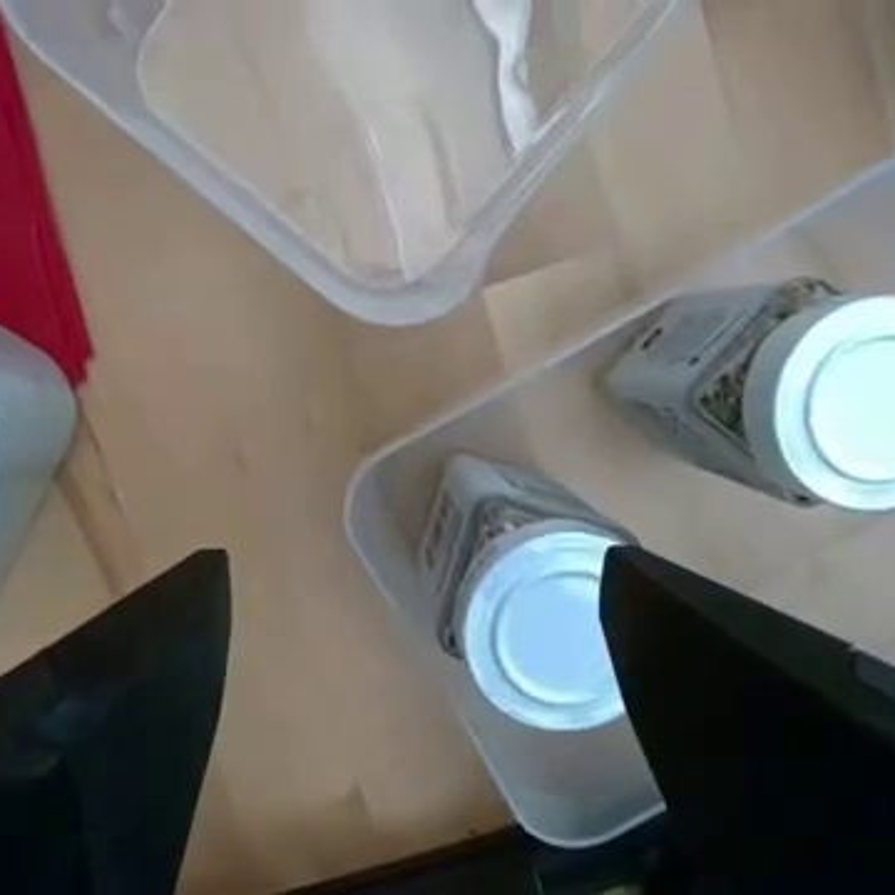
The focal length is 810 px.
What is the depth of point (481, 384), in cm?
27.2
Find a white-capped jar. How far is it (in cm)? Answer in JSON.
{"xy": [806, 386], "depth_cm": 16.2}
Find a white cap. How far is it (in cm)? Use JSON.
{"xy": [868, 394], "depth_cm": 16.1}
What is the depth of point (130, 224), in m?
0.268
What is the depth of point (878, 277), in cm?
26.5
